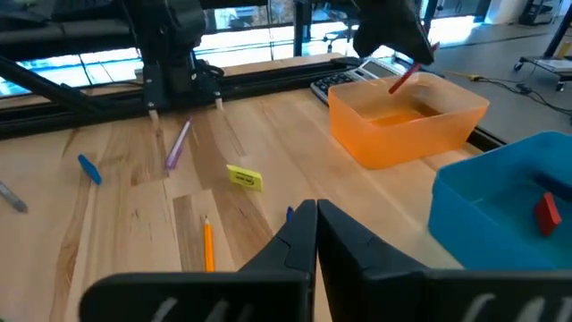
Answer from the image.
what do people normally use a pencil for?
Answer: it's used for writing or drawing.
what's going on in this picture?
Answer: a robot setup is working over a wooden table with some pens, a pencil and other small things scattered on it, plus an orange bin and a blue bin off to the right.
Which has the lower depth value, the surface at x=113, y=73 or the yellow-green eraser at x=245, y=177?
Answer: the yellow-green eraser at x=245, y=177
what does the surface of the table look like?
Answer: it's light wood with visible grain and strips in lighter and darker shades.
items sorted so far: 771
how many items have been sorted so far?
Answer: 771 items have been sorted so far.
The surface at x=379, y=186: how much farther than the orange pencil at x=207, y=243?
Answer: roughly 74 millimetres
